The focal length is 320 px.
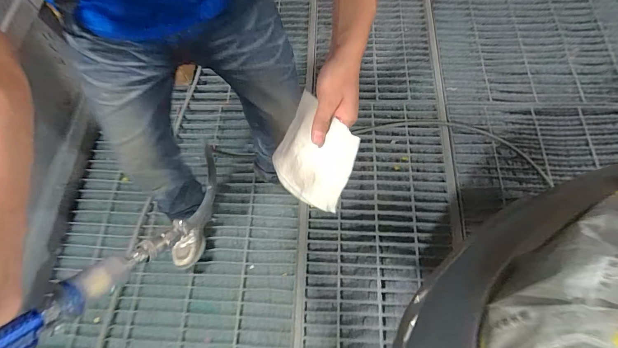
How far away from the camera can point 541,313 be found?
0.383 meters

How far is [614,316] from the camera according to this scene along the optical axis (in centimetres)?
34.6

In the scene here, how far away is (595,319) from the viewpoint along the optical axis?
35.1cm

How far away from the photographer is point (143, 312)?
1.084 meters

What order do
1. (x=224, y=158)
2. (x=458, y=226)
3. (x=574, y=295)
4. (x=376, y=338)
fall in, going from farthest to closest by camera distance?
(x=224, y=158) → (x=458, y=226) → (x=376, y=338) → (x=574, y=295)

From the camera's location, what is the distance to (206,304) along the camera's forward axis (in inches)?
42.60

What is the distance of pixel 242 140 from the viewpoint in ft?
4.395

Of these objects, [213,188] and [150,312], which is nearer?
[150,312]

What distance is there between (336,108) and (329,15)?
4.445 feet

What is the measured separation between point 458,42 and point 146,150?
1.462 meters

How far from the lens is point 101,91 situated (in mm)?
607

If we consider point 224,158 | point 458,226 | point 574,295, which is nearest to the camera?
point 574,295

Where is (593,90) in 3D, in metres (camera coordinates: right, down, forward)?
(1.277, -0.374, 1.424)

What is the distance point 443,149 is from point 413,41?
0.558 m

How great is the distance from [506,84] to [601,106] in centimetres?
38.5

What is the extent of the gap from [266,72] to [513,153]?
3.709 feet

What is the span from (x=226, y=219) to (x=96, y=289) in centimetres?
89.9

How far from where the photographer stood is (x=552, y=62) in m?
1.526

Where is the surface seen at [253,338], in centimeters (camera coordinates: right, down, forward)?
(-18.1, 53.7, 103.6)

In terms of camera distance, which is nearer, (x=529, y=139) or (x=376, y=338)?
(x=376, y=338)

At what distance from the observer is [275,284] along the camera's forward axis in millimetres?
1101

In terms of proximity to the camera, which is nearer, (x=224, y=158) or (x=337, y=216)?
(x=337, y=216)

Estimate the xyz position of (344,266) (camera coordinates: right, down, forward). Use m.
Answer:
(0.125, 0.329, 1.125)
